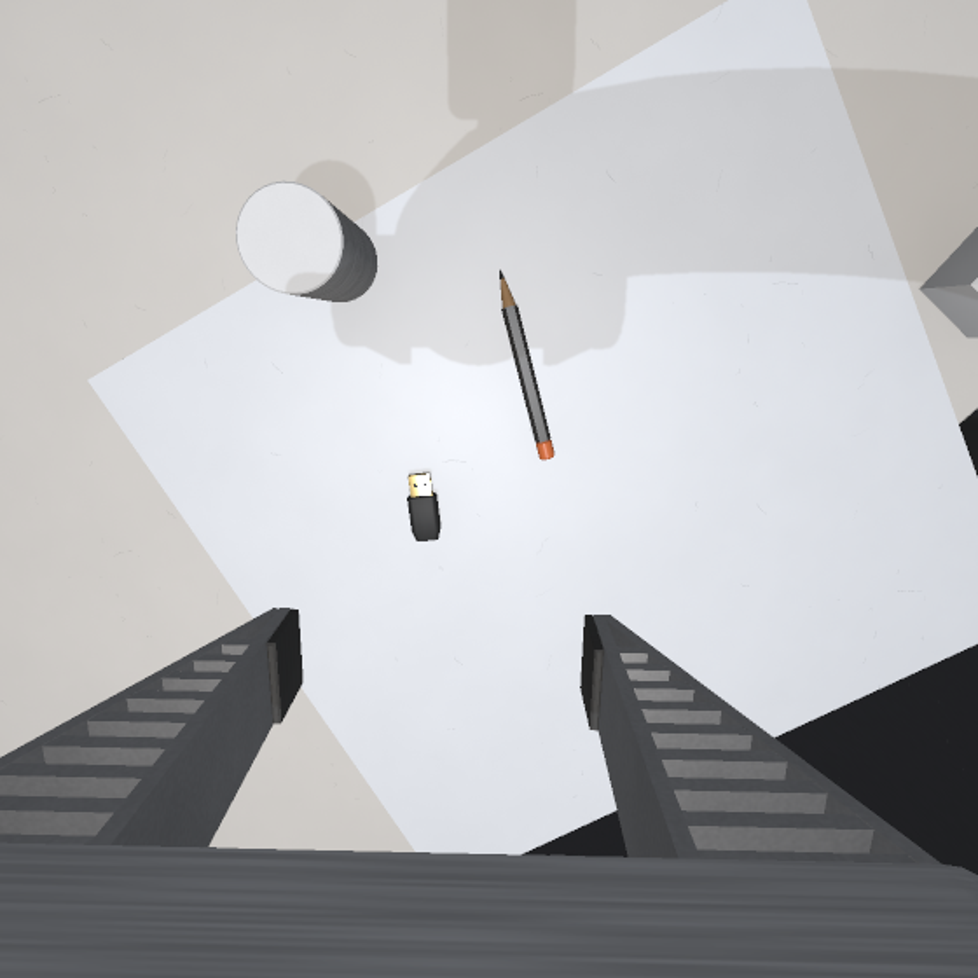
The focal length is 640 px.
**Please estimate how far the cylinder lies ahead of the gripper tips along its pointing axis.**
About 5.3 in

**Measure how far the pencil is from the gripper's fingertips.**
About 8.8 in

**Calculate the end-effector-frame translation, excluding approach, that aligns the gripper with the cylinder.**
2.4 in to the left and 3.7 in up

